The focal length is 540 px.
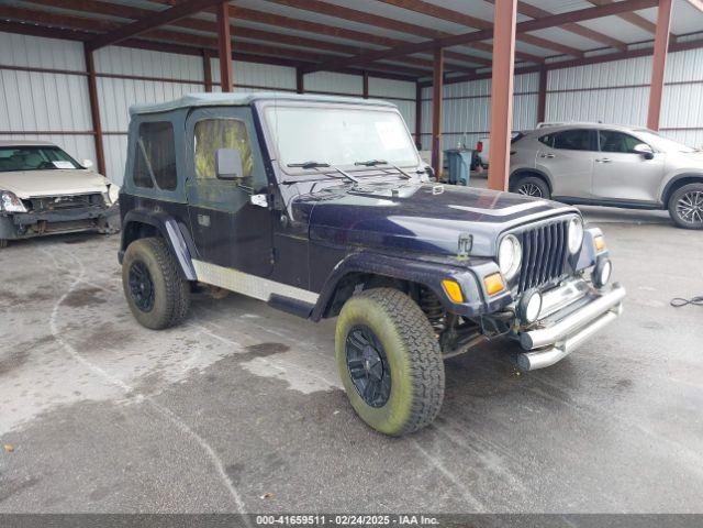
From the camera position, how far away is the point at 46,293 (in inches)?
233

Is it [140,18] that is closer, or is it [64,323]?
[64,323]

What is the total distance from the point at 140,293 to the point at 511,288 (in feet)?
10.8

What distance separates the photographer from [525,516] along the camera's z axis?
2303 mm

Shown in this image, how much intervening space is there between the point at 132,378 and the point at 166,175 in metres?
1.65

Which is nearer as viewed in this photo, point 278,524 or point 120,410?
point 278,524

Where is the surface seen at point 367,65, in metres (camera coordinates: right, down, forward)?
(0.57, -7.13, 19.28)

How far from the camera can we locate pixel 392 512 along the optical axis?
2.34 m

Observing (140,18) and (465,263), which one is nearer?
(465,263)

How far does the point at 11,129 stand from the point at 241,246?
11696mm

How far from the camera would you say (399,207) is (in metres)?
3.08

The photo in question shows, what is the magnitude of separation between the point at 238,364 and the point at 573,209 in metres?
2.52

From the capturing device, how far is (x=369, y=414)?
2.93m

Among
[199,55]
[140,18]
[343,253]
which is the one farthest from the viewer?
[199,55]

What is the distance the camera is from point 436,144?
670 inches

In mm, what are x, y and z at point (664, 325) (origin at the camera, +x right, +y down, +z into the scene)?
(2691, 525, 4617)

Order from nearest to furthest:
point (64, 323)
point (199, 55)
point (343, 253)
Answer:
point (343, 253) → point (64, 323) → point (199, 55)

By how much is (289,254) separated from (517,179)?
8.36 m

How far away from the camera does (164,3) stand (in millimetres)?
10898

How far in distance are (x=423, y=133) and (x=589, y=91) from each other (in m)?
7.04

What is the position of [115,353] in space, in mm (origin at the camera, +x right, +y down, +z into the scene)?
(-1828, 695, 4160)

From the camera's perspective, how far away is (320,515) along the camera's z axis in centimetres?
233

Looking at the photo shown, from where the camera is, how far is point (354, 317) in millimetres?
2918
